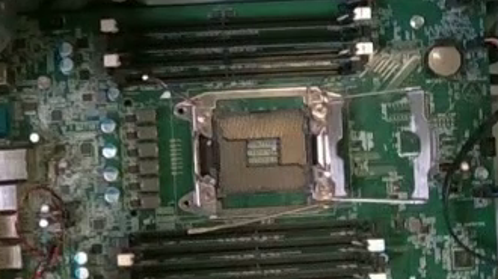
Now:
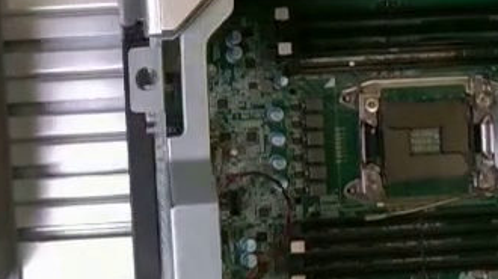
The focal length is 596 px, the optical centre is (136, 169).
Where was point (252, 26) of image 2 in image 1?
[87, 37]
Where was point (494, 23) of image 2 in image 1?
[331, 34]
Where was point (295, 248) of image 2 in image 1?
[122, 260]
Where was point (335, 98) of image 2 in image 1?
[171, 110]
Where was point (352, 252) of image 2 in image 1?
[187, 265]
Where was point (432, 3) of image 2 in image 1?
[268, 14]
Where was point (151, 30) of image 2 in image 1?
out of view
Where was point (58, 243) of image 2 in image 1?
out of view
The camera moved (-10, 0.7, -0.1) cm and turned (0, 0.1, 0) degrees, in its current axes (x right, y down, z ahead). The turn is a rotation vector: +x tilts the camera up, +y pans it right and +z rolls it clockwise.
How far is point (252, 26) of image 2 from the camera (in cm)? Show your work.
In image 1: (87, 37)
Lens distortion: small
With the camera's turn undone = (87, 37) rotated by (0, -0.1, 0) degrees = (86, 37)
Shift in x = 86 - 252 = -166 px
Pixels from centre = 86 - 136 = -50 px
Depth = (focal length * move right - pixels from centre * move ahead) / shift = (596 * (-10) - (-50) * (-0.1)) / (-166) = (-5960 - 5) / (-166) = -5965 / (-166) = 35.9 cm
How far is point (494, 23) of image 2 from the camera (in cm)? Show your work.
In image 1: (331, 34)
Lens distortion: small
With the camera's turn undone = (331, 34) rotated by (0, -0.1, 0) degrees = (330, 34)
Shift in x = 330 - 494 = -164 px
Pixels from centre = 330 - 136 = 194 px
Depth = (focal length * move right - pixels from centre * move ahead) / shift = (596 * (-10) - 194 * (-0.1)) / (-164) = (-5960 - (-19.4)) / (-164) = -5940.6 / (-164) = 36.2 cm
